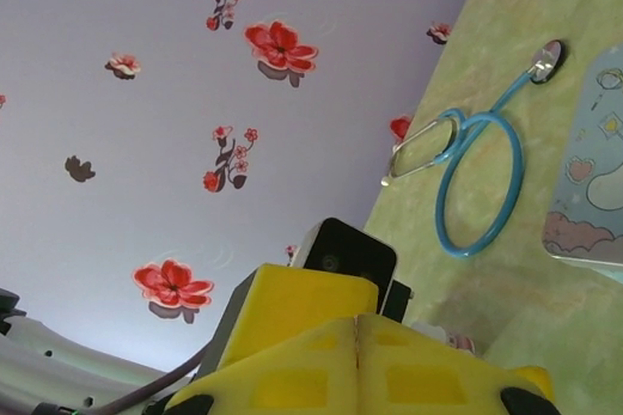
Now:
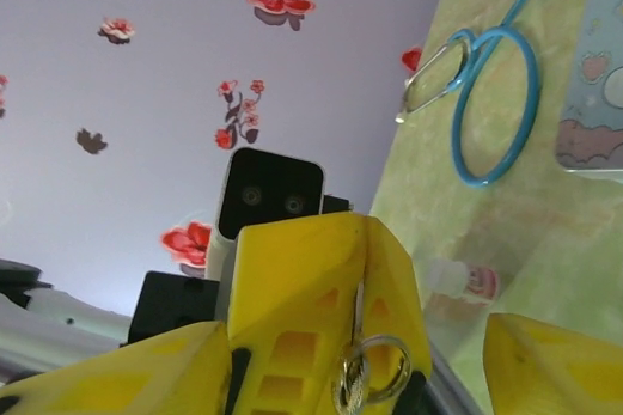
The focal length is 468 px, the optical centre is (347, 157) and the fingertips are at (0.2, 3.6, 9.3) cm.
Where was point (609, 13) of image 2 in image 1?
[594, 127]
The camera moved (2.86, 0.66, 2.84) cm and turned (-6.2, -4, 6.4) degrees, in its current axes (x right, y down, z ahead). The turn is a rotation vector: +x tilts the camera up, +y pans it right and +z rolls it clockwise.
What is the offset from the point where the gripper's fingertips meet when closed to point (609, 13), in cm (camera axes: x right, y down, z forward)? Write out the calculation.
In image 1: (594, 127)
Lens distortion: small
Without the rotation = (594, 127) rotated by (6.2, 4, -6.4) degrees = (634, 42)
Shift in y = 42 - 13 = 29 px
Pixels from centre = 42 - 157 = -115 px
Depth = (focal length × move down - pixels from centre × move ahead) / shift = (468 × 0.66 - (-115) × 2.84) / 29 = (308.88 - (-326.6)) / 29 = 635.48 / 29 = 21.9 cm
Right of the camera ≈ 12.4 cm
Down from the camera ≈ -6.8 cm
Offset = (right, down, depth) - fingertips = (12.4, -6.8, 21.9) - (0.2, 3.6, 9.3) = (12.2, -10.4, 12.6) cm
Between the fingers? no
